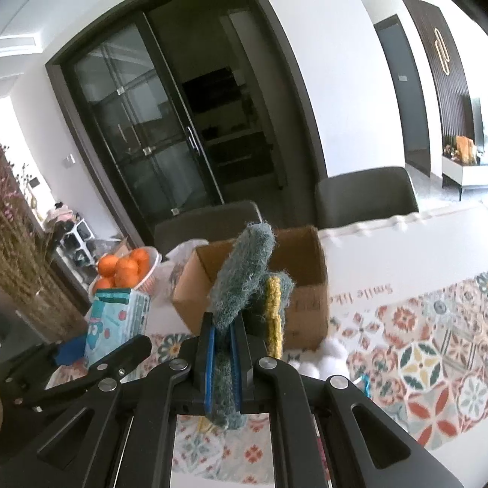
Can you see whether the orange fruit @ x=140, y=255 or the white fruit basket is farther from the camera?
the orange fruit
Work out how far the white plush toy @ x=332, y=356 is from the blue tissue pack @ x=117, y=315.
301 mm
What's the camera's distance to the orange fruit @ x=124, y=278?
560 mm
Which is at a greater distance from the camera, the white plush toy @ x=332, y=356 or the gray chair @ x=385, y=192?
the gray chair
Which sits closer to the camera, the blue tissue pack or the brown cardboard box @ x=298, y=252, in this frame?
the blue tissue pack
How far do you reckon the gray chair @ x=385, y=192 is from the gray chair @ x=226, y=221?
528 mm
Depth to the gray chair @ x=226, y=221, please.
690 mm
